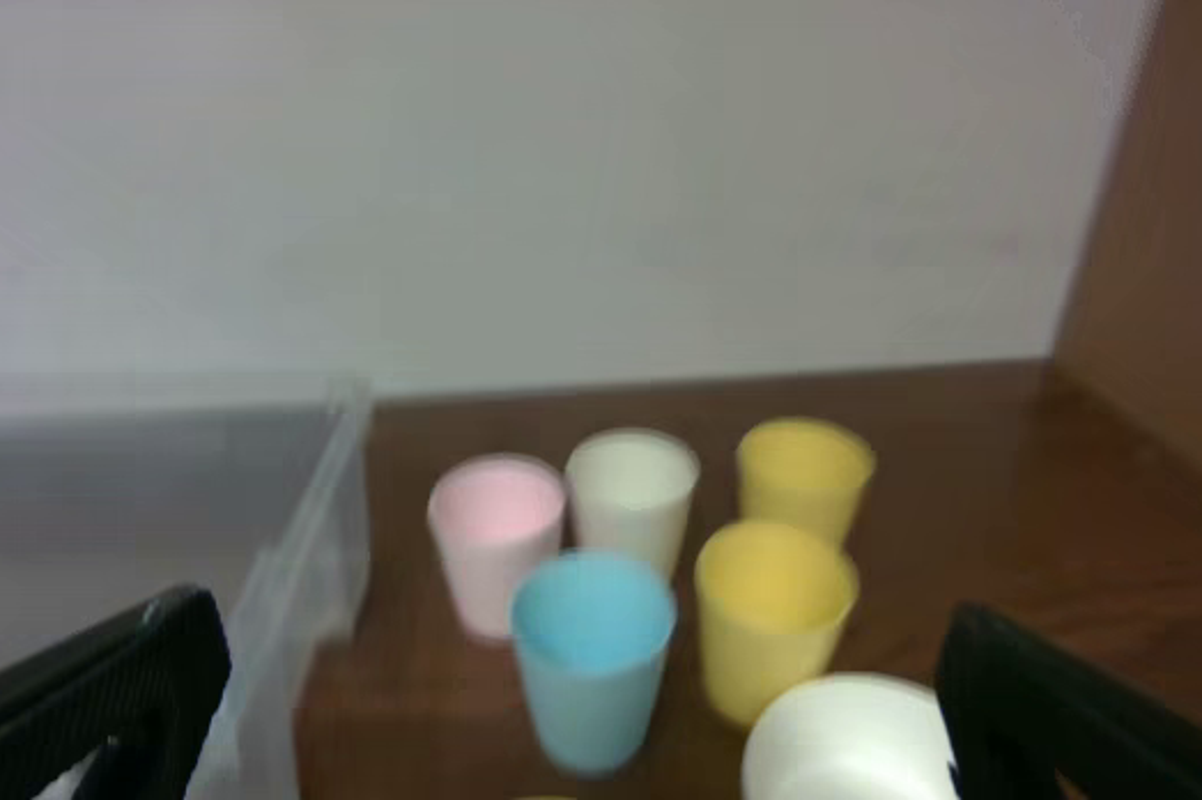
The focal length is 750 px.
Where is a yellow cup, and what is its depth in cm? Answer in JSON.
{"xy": [773, 578], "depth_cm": 40.6}
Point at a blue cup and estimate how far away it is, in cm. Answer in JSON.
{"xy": [594, 601], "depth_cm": 39.3}
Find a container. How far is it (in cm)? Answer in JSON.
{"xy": [54, 493], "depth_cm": 45.3}
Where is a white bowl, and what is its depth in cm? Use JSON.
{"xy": [849, 741], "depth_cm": 36.2}
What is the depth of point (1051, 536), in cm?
51.2
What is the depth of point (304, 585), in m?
0.33
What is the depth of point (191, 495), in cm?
45.2
